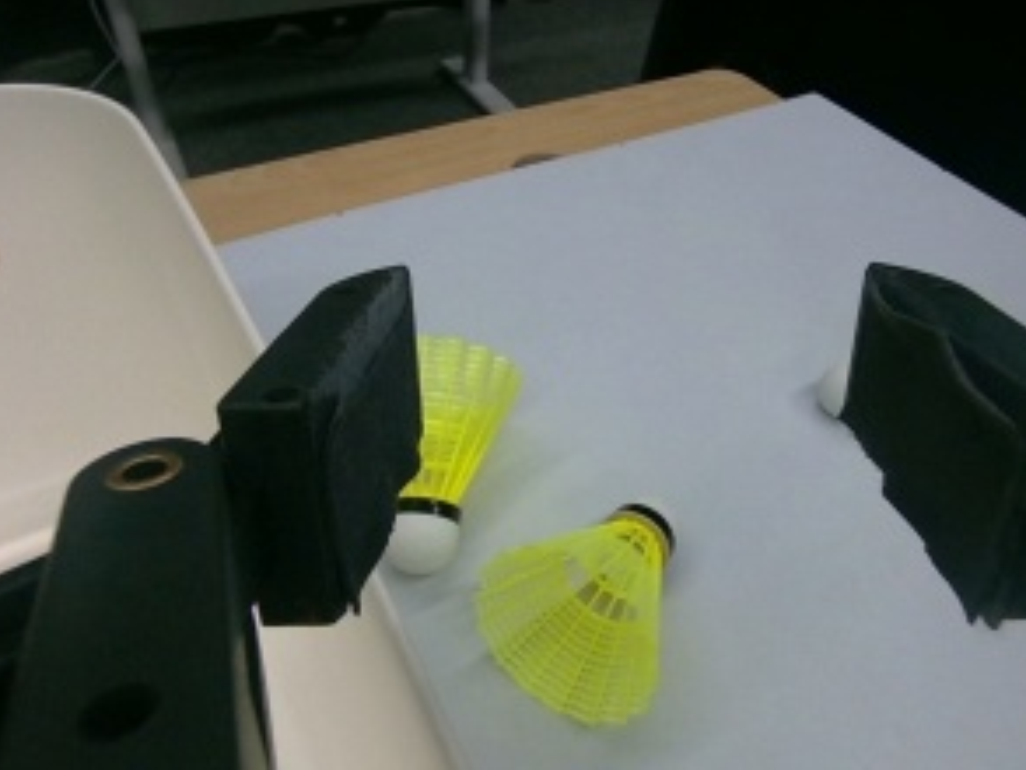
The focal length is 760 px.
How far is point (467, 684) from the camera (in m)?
0.253
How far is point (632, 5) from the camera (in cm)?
250.7
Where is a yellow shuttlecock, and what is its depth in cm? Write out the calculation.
Location: (572, 586)
Edge pixels: (559, 709), (578, 532)
Apparent size = √((578 − 559)² + (709 − 532)²) = 178 px
True size ≈ 5.8 cm
Depth = focal length × true size ÷ apparent size = 760 × 5.8 ÷ 178 = 24.8 cm
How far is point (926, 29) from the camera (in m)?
1.019
